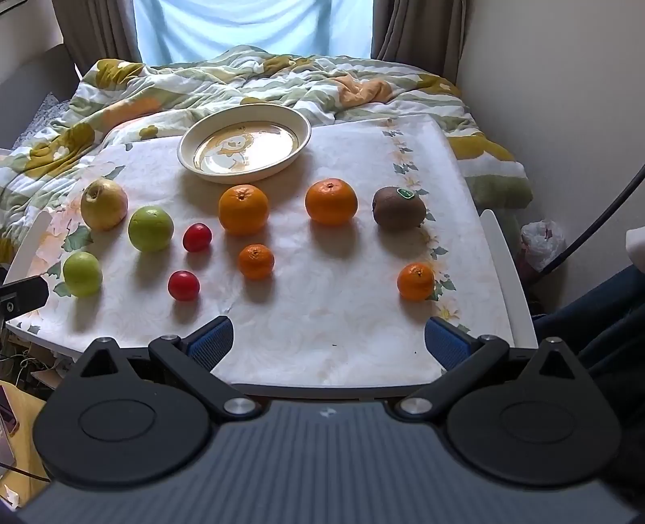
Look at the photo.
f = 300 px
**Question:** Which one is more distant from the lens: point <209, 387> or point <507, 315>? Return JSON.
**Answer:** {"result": "point <507, 315>"}

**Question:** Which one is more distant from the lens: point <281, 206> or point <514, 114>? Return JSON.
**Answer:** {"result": "point <514, 114>"}

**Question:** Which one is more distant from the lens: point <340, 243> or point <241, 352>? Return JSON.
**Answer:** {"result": "point <340, 243>"}

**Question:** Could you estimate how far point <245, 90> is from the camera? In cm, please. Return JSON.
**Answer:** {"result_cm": 96.8}

